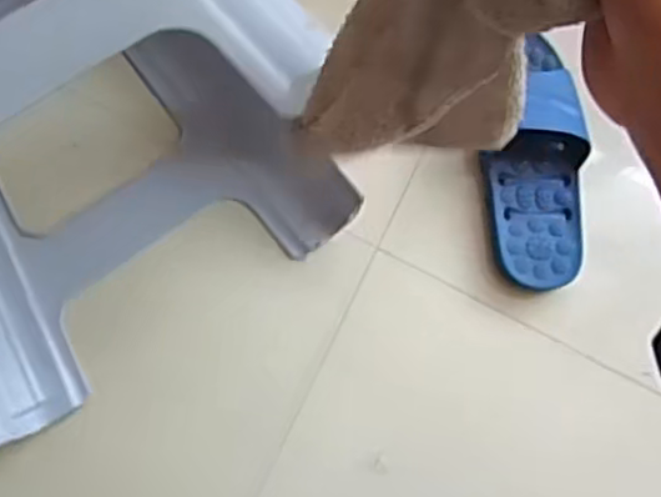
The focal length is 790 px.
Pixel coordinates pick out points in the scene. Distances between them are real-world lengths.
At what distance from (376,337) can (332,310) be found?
0.049 metres

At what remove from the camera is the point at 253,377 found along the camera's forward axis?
78.7 centimetres

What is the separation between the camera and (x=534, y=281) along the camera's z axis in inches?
31.30

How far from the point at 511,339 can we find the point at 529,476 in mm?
119

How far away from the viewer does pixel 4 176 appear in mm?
756

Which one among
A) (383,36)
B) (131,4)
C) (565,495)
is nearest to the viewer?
(383,36)

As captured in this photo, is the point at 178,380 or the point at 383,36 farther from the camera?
the point at 178,380

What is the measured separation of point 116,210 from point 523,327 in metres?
0.412

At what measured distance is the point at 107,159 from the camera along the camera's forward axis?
0.792 metres

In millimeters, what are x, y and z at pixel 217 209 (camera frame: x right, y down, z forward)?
(-118, -42, 816)

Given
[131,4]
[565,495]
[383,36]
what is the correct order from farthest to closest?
[565,495]
[131,4]
[383,36]

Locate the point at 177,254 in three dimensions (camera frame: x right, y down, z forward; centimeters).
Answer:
(-15.6, 0.4, 80.1)

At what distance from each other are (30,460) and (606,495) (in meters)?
0.515

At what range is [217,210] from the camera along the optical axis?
81.5cm

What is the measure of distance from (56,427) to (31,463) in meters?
0.038

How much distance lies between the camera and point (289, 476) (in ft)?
2.557

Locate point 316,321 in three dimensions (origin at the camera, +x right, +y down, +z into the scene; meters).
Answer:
(-0.016, 0.067, 0.792)

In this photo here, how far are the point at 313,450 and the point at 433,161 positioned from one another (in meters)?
0.305

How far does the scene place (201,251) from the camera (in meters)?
0.802

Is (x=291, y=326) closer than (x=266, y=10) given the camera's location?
No

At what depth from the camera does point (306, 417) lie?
78.2 centimetres

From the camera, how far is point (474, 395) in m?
0.793

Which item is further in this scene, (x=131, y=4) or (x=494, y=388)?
(x=494, y=388)
